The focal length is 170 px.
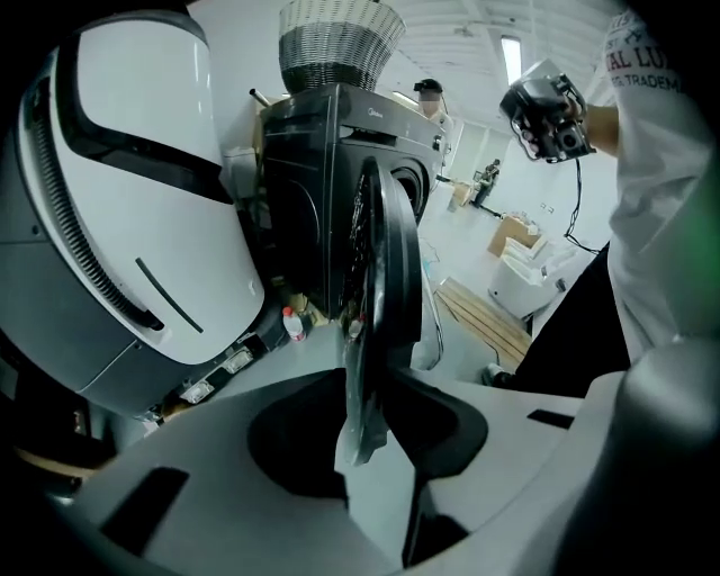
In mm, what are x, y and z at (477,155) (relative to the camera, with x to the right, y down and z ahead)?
(3381, -3771, 3581)

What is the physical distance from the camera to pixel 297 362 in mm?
645

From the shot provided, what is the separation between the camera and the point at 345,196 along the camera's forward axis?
1.302ft

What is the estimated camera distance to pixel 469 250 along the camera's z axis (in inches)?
85.46

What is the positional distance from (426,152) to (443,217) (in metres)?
2.939

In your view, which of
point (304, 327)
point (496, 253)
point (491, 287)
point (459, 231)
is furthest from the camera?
point (459, 231)

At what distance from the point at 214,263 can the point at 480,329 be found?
140.7 centimetres

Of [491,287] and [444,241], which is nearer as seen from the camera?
[491,287]

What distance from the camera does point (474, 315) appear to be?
111.6cm

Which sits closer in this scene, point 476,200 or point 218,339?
point 218,339

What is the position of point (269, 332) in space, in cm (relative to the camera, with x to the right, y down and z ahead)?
(-32.5, 16.5, 55.6)

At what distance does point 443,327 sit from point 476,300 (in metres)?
0.721

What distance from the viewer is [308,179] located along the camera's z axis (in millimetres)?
403

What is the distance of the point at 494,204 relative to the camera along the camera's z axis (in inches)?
149.66

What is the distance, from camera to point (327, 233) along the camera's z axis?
0.455 m

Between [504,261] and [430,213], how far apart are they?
6.228ft

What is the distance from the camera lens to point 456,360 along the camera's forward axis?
725mm
